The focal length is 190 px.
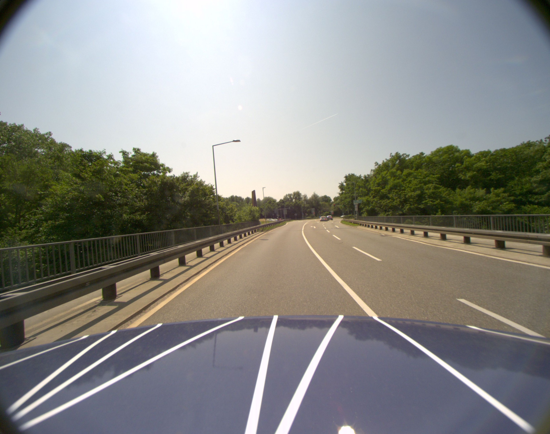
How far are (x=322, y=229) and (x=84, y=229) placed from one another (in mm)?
19070

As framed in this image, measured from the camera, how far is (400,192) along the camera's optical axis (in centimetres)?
2963

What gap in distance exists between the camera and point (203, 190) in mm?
18370

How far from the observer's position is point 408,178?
117ft

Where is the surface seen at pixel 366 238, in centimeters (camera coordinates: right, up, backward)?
(574, -122, -1224)

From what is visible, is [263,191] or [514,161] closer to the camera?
[263,191]

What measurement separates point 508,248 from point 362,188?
3383cm

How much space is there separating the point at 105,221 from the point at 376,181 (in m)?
39.7

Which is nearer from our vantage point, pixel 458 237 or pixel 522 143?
pixel 458 237

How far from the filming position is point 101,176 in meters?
14.0

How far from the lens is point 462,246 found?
7948 mm

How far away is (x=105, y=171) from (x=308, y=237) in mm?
15269

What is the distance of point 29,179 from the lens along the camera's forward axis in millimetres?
20703

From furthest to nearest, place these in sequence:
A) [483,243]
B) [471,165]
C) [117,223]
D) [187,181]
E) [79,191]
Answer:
[471,165] → [187,181] → [79,191] → [117,223] → [483,243]

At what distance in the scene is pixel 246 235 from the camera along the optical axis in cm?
1720

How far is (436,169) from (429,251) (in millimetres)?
51600

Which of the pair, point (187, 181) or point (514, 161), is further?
point (514, 161)

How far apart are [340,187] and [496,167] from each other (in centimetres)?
3451

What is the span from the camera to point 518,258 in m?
5.82

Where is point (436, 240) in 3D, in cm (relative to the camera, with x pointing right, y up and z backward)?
(801, -105, -965)

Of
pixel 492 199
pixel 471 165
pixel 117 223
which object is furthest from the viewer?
pixel 471 165

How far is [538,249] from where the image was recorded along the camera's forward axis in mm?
6513

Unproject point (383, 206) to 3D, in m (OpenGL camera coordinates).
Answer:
(16.74, 2.00, -30.19)
